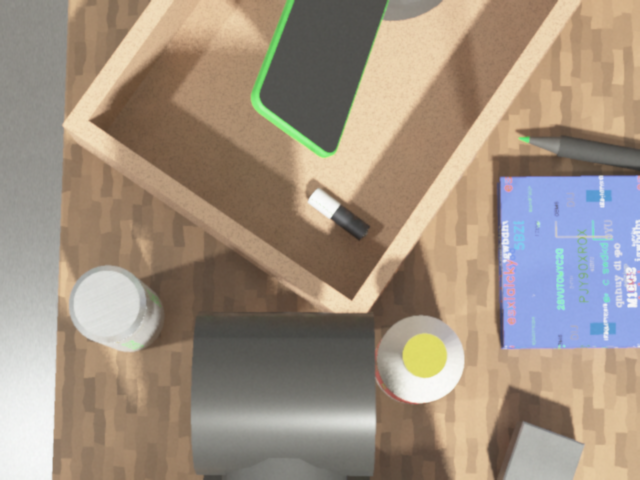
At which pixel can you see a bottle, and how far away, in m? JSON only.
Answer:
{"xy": [418, 360], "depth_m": 1.046}

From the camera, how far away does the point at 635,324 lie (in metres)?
1.17

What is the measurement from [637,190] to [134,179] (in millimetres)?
381

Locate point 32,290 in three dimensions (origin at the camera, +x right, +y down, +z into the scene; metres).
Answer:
(-0.381, 0.067, 2.068)

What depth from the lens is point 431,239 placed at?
47.34 inches

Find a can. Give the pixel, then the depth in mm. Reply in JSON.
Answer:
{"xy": [116, 309], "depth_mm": 1062}

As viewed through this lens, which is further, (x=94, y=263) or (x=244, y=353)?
(x=94, y=263)

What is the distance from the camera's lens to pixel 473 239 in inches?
47.34

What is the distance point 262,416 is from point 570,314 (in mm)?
348

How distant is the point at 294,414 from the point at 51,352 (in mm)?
1201

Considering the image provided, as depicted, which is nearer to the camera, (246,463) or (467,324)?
(246,463)

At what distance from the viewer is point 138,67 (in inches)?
46.30

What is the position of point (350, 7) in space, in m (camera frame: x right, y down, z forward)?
(0.022, -0.169, 1.137)

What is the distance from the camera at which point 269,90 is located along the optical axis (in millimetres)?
1072

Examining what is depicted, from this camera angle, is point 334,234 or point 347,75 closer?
point 347,75

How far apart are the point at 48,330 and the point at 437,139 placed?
0.98 meters

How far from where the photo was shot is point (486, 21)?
4.003 feet

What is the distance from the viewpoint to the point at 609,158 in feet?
3.92

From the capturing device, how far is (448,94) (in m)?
1.21
